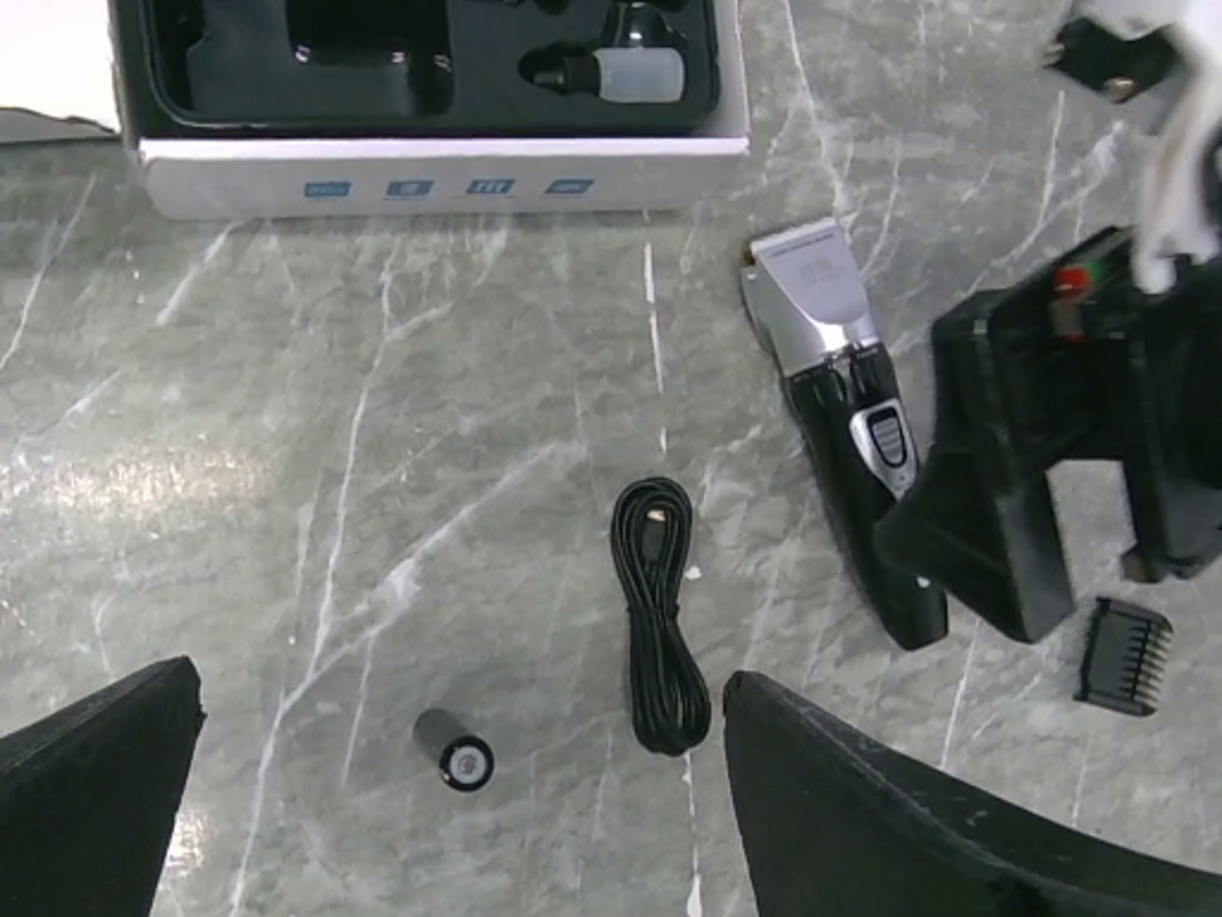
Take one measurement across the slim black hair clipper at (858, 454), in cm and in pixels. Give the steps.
True size ~ 17.7 cm
Edges: (783, 232), (924, 645)
Size in the image = sqrt((924 - 783)**2 + (645 - 232)**2) = 436 px
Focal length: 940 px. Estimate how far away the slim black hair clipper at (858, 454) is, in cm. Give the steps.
Depth = focal length * true size / size in the image = 940 * 17.7 / 436 = 38.2 cm
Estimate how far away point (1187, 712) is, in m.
0.445
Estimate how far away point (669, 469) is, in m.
0.387
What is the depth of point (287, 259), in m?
0.352
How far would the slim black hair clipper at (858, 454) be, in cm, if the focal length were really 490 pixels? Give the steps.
Depth = focal length * true size / size in the image = 490 * 17.7 / 436 = 19.9 cm
